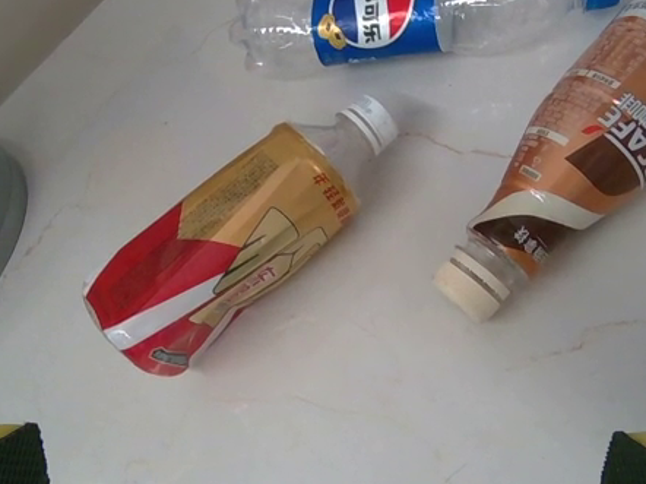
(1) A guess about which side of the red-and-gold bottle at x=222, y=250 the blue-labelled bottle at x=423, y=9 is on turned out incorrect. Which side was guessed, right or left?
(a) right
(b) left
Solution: (b) left
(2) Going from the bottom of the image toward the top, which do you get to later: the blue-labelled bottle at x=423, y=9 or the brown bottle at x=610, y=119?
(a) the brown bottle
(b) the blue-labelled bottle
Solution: (b) the blue-labelled bottle
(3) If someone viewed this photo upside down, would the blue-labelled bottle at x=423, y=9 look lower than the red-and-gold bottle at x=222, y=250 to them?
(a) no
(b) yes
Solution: (b) yes
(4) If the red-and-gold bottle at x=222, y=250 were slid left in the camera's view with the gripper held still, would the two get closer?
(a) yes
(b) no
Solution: (b) no
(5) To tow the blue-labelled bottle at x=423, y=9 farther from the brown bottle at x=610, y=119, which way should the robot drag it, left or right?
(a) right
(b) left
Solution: (b) left
